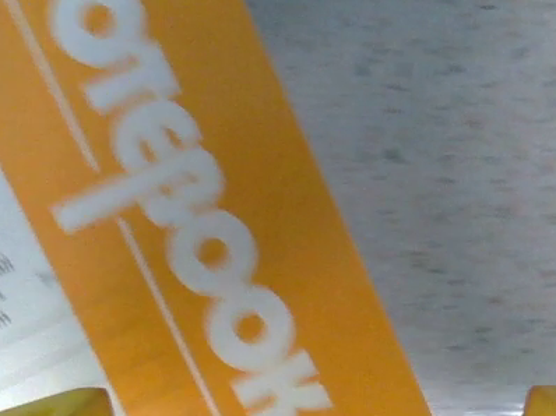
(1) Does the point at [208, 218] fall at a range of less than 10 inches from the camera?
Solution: Yes.
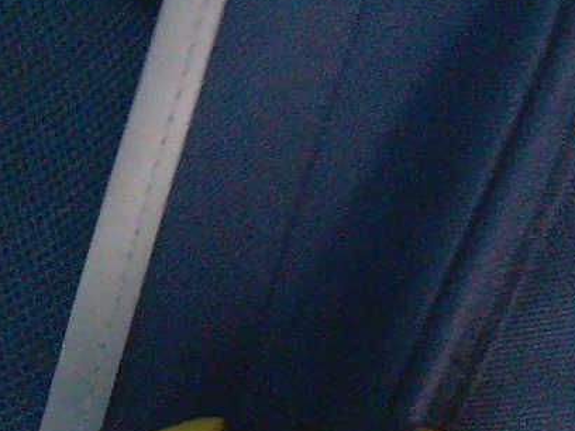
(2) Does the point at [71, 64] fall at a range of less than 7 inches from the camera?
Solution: Yes.
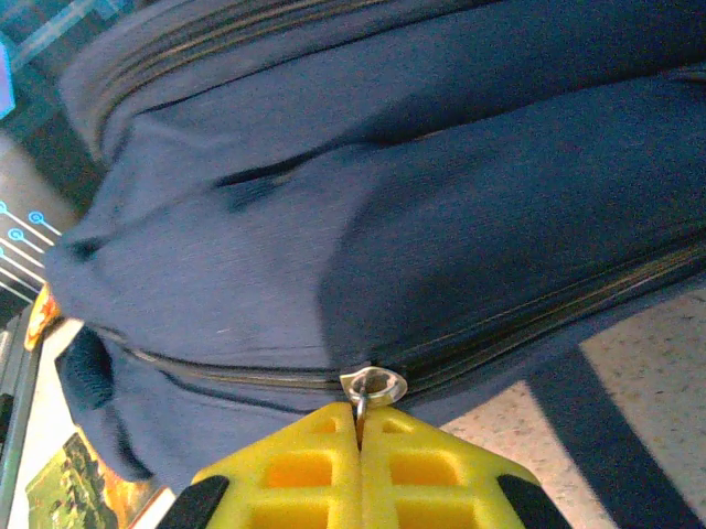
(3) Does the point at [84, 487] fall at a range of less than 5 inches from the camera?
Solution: No.
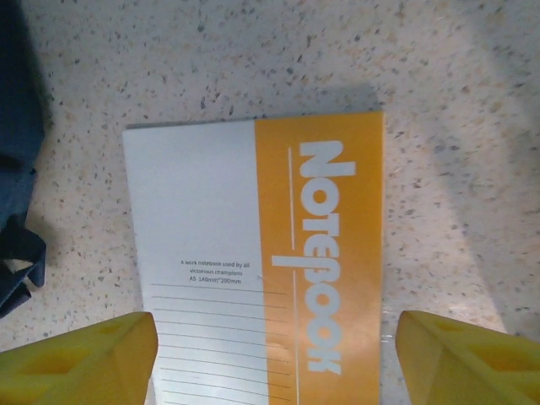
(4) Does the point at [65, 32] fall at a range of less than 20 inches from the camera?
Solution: Yes.
